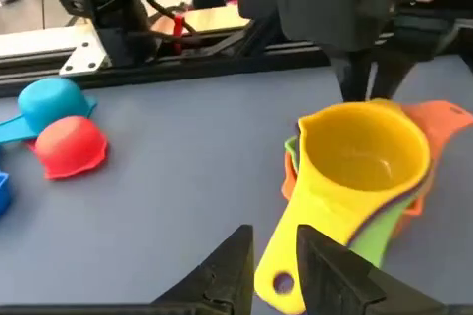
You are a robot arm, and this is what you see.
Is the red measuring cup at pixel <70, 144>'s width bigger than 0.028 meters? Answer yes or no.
yes
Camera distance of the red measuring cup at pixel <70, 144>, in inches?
about 11.1 inches
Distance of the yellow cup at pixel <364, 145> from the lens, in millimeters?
about 204 millimeters
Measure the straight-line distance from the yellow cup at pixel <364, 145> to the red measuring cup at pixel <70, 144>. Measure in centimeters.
about 24.3 centimeters
